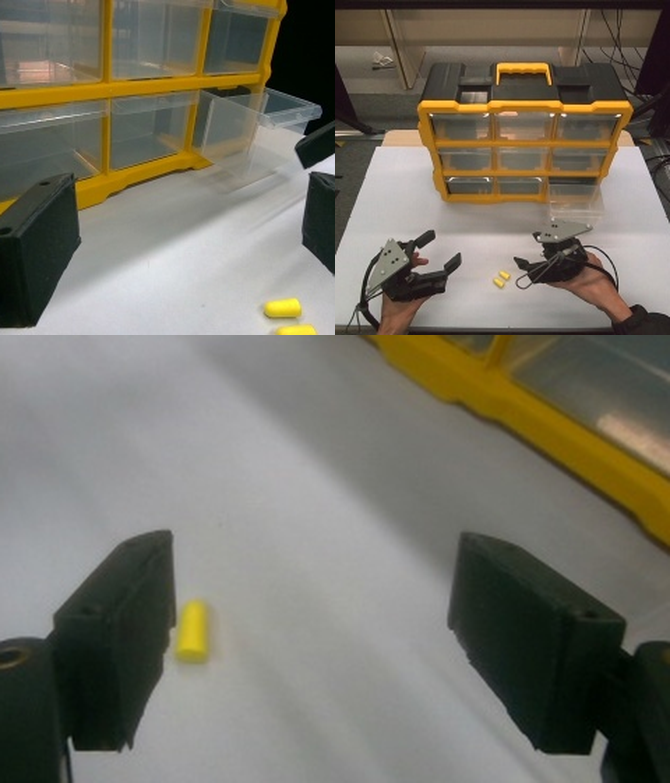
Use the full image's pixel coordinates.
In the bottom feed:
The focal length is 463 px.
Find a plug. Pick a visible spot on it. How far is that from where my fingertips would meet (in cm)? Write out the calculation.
Where the fingertips would meet: at (307, 555), depth ≈ 11.2 cm
Plug: at (193, 629), depth ≈ 18.4 cm
Forward = object depth - fingertip depth = 18.4 - 11.2 = 7.2 cm
Right of the fingertips ≈ -3.9 cm
Down from the fingertips ≈ 3.4 cm
Total distance = √(forward² + right² + down²) = √(7.2² + (-3.9)² + 3.4²) = 8.9 cm
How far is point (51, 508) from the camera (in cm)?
22.6
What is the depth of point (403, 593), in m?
0.20
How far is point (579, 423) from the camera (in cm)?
22.0
